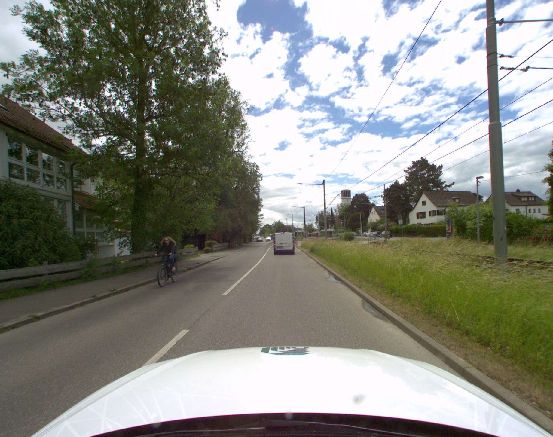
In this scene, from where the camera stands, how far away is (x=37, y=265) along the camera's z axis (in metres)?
9.37

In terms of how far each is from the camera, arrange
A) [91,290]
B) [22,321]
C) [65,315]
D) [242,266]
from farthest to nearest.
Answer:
[242,266]
[91,290]
[65,315]
[22,321]

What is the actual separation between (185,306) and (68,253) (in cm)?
772

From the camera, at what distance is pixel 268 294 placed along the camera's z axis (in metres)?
7.68

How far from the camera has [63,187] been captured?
645 inches

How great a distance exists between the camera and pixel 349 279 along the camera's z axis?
9398 millimetres

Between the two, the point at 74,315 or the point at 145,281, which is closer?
the point at 74,315

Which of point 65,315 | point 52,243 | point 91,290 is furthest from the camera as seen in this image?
point 52,243

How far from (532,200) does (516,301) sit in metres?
84.9

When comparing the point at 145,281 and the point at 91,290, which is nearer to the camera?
the point at 91,290

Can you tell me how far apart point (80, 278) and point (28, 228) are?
2.43 meters

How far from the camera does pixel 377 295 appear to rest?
22.3ft

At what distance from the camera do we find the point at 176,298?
24.8 feet

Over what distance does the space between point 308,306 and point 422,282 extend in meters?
2.39

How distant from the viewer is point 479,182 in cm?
2473

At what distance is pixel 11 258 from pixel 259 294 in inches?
327

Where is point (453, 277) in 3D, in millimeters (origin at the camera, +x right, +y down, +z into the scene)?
(3758, 1236, 6034)

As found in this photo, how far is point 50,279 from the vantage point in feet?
31.6

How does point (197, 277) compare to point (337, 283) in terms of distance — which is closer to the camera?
point (337, 283)

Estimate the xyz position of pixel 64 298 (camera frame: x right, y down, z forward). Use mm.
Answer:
(-5694, 2146, 7848)

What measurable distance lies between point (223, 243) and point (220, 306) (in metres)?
32.6

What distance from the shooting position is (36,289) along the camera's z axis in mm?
9191

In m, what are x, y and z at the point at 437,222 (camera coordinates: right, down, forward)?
(32.97, 0.96, 58.98)
